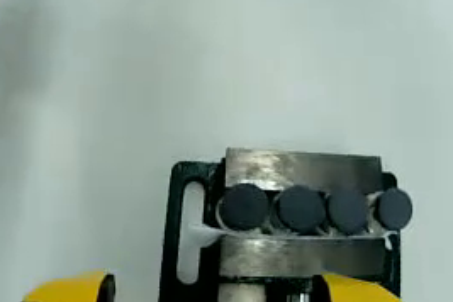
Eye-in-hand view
Am I right that the stopper is wider than 47 mm? (yes/no) Answer: No
